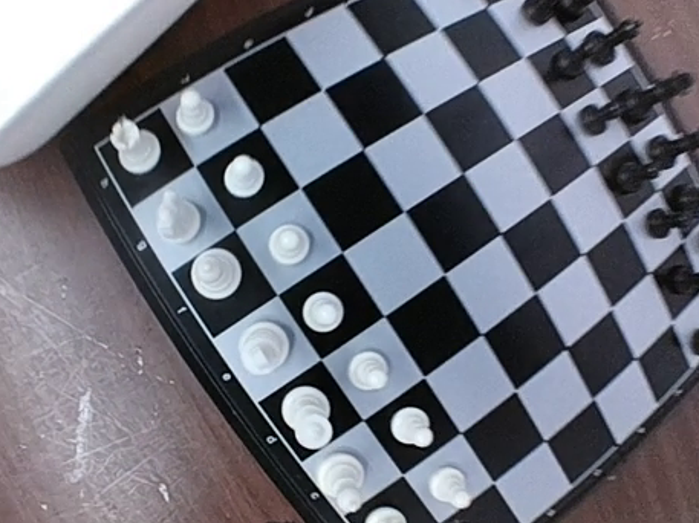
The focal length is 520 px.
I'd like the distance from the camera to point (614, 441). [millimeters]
228
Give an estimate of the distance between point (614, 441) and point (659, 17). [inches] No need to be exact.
10
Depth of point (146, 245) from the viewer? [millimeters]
200
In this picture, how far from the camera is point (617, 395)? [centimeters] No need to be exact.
23
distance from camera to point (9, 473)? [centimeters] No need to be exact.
20
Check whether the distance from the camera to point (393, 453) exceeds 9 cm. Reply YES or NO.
YES
